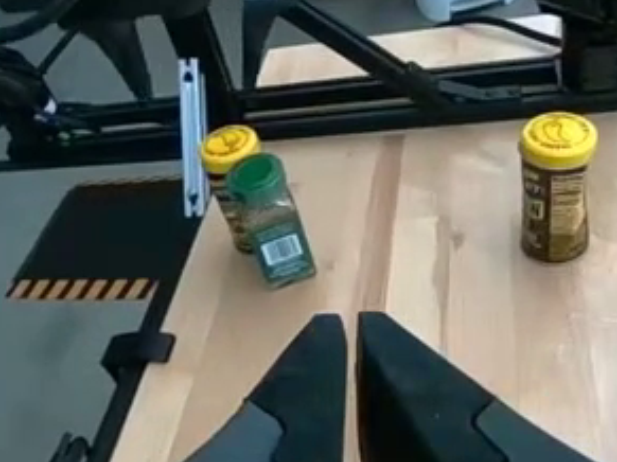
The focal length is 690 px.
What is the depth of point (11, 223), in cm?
218.6
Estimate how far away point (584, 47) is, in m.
0.589
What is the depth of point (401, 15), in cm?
240.2
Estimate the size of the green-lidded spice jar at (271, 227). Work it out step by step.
Physical span ≈ 10.9 cm
Opposite edges: (248, 157), (290, 282)
Span in the image = √((290 - 248)² + (282 - 157)²) = 132 px
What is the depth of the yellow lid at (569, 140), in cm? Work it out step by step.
Physical span ≈ 4.6 cm
Opposite edges: (522, 140), (596, 140)
Span in the image = 596 - 522 = 74 px
Depth = focal length × physical span / span in the image = 690 × 4.6 / 74 = 42.9 cm
